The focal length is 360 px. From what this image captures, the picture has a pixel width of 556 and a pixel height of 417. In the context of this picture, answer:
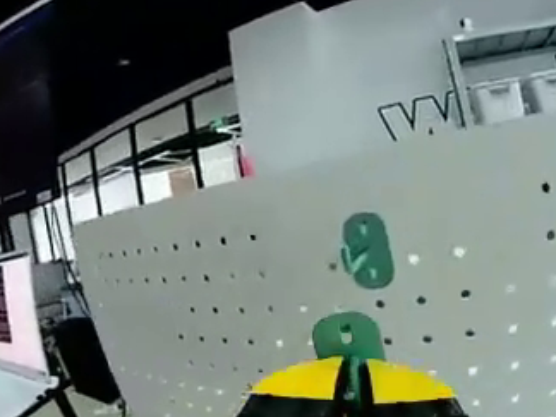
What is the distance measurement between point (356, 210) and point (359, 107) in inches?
101.19

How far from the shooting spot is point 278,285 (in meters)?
0.237

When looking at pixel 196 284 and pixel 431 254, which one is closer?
pixel 431 254

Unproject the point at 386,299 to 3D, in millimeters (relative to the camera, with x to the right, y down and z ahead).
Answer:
(62, 54, 201)

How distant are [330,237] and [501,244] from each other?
9.9 cm

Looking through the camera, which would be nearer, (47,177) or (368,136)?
(47,177)

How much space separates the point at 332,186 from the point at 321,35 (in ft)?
9.334

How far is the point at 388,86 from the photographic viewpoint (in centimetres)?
248.1

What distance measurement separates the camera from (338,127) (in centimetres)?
267.6

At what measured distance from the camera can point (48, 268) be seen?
338.9 centimetres

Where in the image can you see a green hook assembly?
(347, 337)

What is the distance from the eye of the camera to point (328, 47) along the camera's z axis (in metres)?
2.661

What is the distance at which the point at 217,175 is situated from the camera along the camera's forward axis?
4066 mm

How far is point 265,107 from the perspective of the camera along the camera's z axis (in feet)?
9.448

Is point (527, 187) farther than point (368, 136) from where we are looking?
No

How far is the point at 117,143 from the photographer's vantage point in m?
4.815

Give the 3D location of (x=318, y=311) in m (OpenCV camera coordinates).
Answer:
(0.024, 0.066, 0.225)

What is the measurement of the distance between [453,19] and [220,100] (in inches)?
103.10
